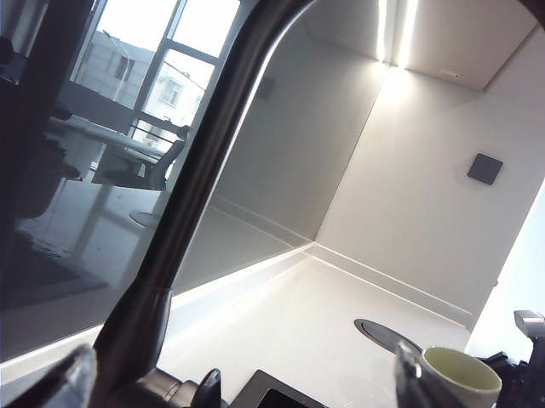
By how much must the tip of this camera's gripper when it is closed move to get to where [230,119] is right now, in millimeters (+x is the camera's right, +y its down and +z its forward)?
(-20, -88, 130)

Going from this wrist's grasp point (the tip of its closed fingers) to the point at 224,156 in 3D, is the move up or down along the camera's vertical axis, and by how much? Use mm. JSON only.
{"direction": "up", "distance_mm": 67}

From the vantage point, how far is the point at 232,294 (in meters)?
0.65

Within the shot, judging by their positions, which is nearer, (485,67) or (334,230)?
(485,67)

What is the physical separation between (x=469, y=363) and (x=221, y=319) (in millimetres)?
344

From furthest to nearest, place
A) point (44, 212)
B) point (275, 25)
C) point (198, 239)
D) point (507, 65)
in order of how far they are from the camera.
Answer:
point (507, 65), point (198, 239), point (44, 212), point (275, 25)

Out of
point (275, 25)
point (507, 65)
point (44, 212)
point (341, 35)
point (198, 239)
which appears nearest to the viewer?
point (275, 25)

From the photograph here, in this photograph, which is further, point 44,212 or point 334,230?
point 334,230

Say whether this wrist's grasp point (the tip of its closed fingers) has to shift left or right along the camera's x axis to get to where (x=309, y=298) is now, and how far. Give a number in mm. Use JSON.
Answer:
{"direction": "right", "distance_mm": 78}

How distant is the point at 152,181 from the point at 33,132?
13.2 centimetres

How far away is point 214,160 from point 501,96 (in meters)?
1.34

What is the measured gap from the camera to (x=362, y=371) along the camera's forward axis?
0.61m

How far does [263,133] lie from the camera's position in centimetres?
58.4

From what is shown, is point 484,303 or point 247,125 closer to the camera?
point 247,125

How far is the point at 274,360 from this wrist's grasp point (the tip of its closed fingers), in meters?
0.47

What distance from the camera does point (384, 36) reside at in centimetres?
119.3

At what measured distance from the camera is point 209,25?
0.35 m

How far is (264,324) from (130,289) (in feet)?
1.43

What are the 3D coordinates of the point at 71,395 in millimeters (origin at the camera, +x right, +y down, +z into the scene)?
(-47, 43, 88)

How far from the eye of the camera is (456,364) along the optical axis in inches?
19.18

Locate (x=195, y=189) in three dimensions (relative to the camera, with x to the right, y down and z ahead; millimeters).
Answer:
(-49, -9, 226)

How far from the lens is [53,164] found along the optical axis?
0.25 meters

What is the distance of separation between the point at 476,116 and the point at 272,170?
3.077 ft

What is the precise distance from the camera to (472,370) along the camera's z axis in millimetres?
477

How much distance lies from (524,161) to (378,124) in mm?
480

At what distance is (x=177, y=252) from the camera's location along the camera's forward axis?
0.23 meters

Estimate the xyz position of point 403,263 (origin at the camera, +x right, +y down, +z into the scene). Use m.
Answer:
(0.428, 0.202, 1.342)
